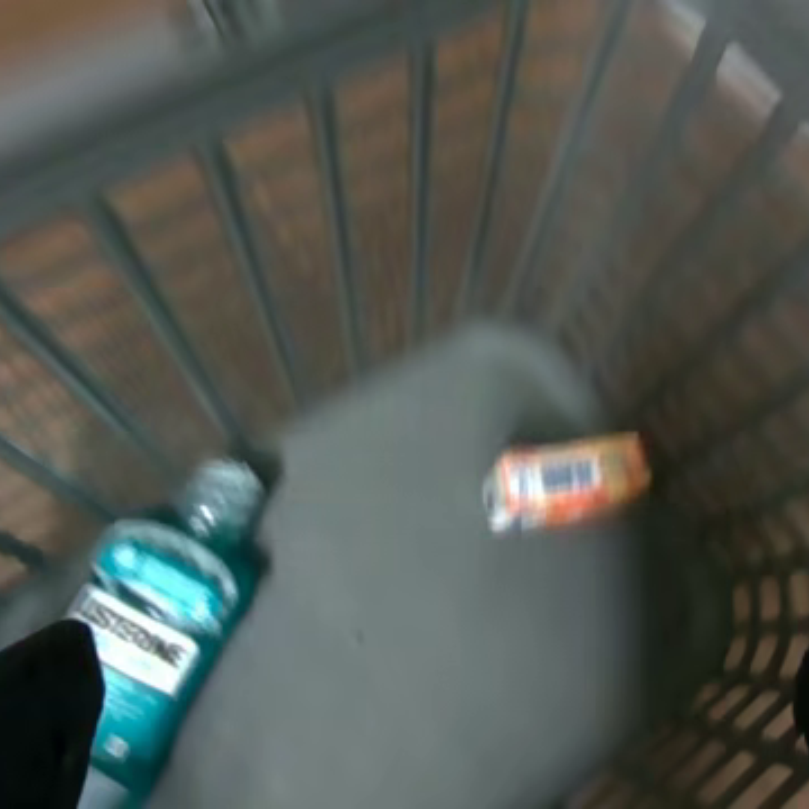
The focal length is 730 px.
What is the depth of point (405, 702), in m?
0.361
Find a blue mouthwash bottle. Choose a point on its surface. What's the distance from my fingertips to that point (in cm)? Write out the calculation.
Where the fingertips would meet: at (435, 664), depth ≈ 9.5 cm
Blue mouthwash bottle: at (160, 605), depth ≈ 33.1 cm
Forward = object depth - fingertip depth = 33.1 - 9.5 = 23.6 cm
Right of the fingertips ≈ -12.7 cm
Down from the fingertips ≈ 5.7 cm
Total distance = sqrt(forward^2 + right^2 + down^2) = sqrt(23.6^2 + (-12.7)^2 + 5.7^2) = 27.4 cm
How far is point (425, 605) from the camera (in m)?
0.376
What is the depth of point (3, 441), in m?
0.263
